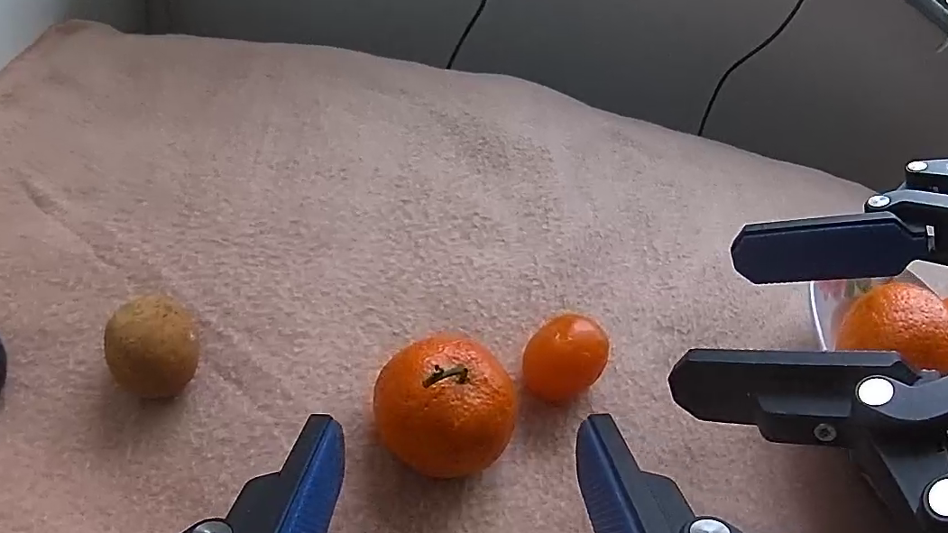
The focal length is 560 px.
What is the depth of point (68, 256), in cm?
15.2
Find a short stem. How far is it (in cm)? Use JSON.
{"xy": [446, 373], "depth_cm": 13.2}
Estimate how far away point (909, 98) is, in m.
0.453
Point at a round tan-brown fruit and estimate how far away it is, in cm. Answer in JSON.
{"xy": [152, 345], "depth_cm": 12.4}
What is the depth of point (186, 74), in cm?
23.4
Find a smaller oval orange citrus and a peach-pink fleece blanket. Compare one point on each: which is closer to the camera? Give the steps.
Smaller oval orange citrus: at (565, 357), depth ≈ 15.9 cm
Peach-pink fleece blanket: at (310, 190), depth ≈ 20.1 cm
Compare the depths: 15.9 < 20.1
Closer: smaller oval orange citrus
